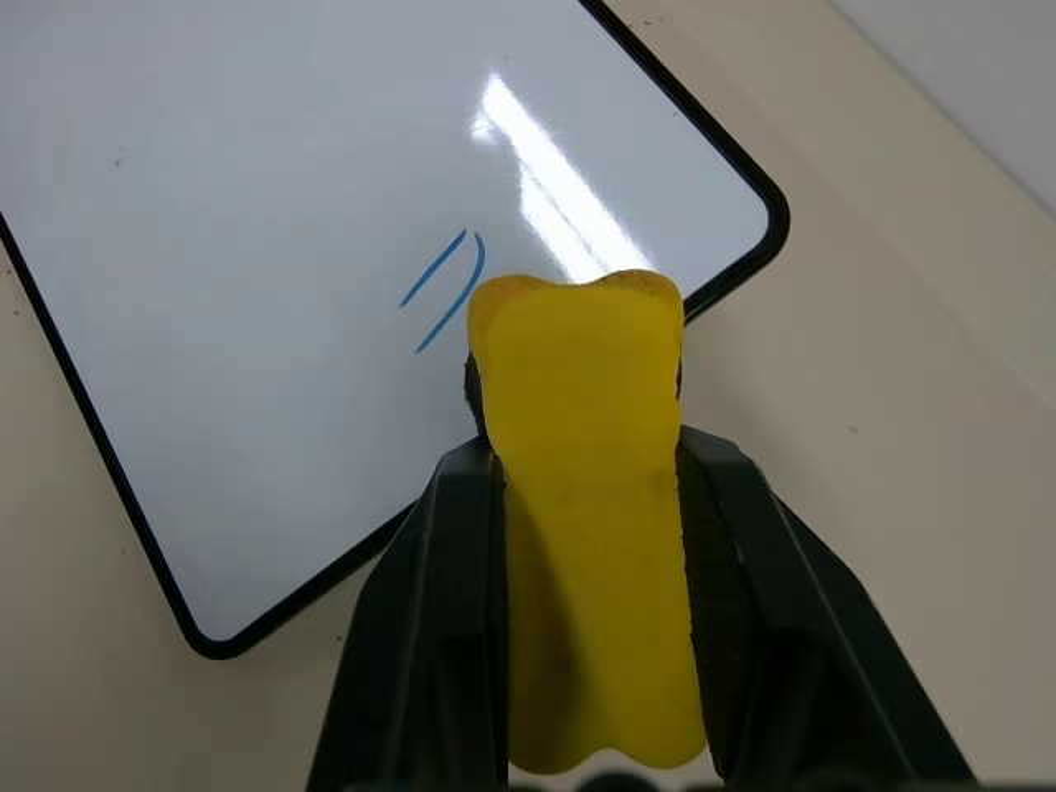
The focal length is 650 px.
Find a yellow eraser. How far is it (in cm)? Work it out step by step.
Location: (588, 497)
Opposite edges: (573, 284), (599, 749)
Span in the image = sqrt((599 - 573)^2 + (749 - 284)^2) = 466 px
Actual span ≈ 6.4 cm
Distance from the camera = focal length * actual span / span in the image = 650 * 6.4 / 466 = 8.9 cm
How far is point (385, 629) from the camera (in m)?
0.06
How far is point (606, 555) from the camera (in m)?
0.09
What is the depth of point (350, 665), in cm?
6.1
